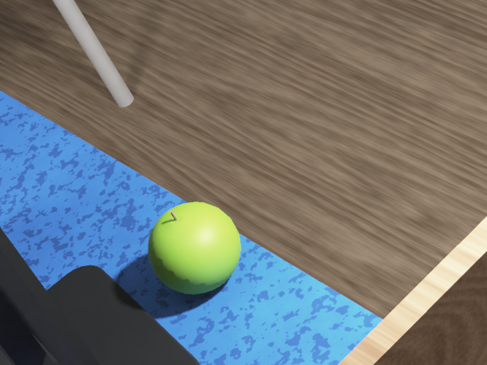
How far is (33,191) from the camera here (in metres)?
1.762

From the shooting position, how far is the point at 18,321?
1462mm

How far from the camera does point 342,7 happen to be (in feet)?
9.490

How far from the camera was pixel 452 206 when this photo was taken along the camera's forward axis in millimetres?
2484

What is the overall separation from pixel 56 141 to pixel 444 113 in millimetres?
944

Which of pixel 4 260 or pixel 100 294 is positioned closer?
pixel 4 260

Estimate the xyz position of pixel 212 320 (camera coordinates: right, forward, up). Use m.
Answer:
(-0.026, 1.537, -0.115)

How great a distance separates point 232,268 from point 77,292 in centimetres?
16.0

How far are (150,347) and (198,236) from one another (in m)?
0.102

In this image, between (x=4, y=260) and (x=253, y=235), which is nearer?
(x=4, y=260)

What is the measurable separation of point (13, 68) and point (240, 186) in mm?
637

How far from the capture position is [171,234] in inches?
59.98

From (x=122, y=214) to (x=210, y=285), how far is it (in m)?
0.180

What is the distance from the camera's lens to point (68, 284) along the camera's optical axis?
1.630 m

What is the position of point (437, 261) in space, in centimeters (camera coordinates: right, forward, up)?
(25.6, 242.3, -10.4)

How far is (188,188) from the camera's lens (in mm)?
2737

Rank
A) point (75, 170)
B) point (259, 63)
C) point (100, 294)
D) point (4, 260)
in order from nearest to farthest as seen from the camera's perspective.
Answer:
point (4, 260), point (100, 294), point (75, 170), point (259, 63)

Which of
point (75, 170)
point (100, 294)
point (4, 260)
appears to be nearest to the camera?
point (4, 260)

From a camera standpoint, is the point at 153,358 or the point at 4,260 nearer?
the point at 4,260

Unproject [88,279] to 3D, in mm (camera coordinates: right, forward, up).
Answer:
(-136, 1623, -85)

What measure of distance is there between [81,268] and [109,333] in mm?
95

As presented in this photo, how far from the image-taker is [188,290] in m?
1.537

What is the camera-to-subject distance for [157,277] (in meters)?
1.552
